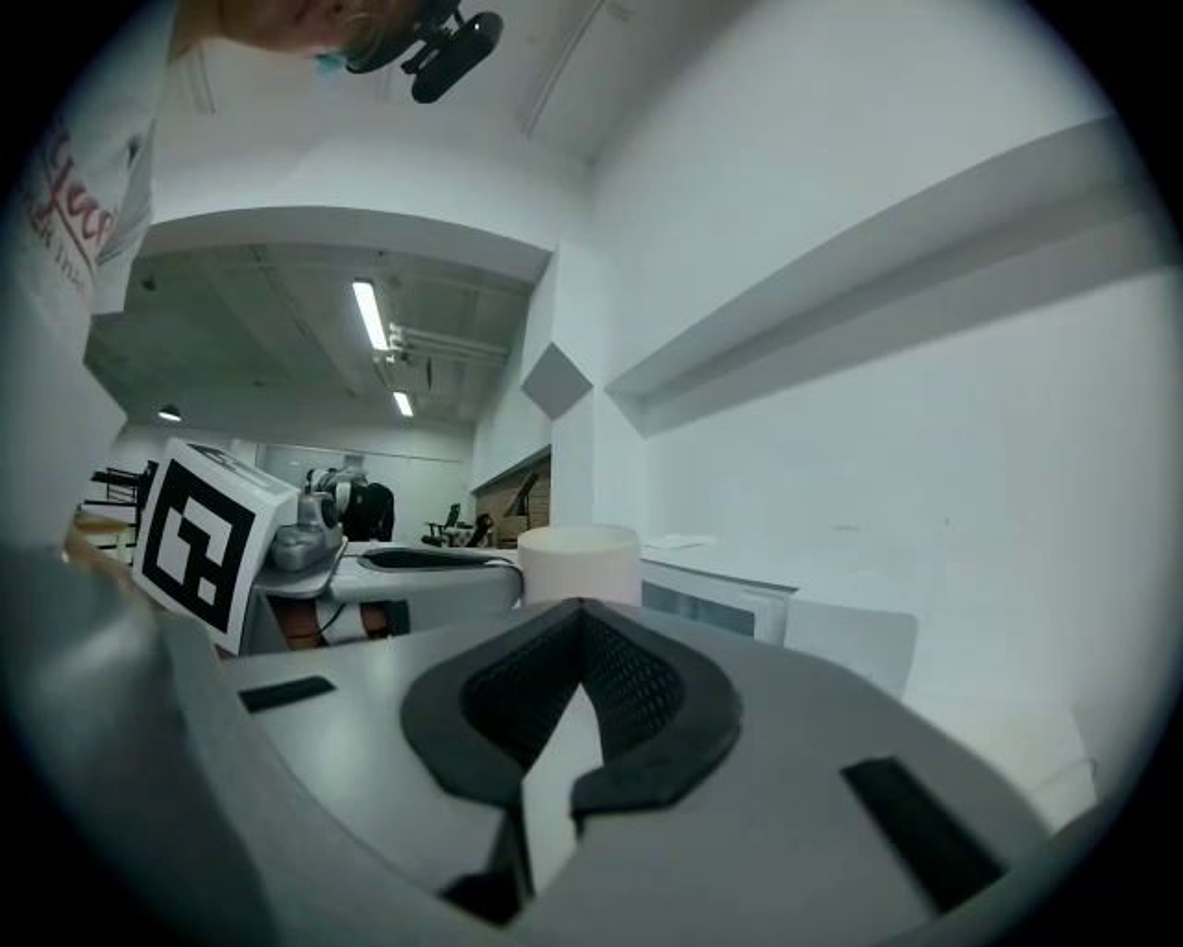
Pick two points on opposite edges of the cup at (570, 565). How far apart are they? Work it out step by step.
Actual size ≈ 7.8 cm
Edges: (518, 565), (640, 565)
Apparent size = 640 - 518 = 122 px
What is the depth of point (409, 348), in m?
2.74
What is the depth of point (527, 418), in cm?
197.3
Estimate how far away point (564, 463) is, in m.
1.08
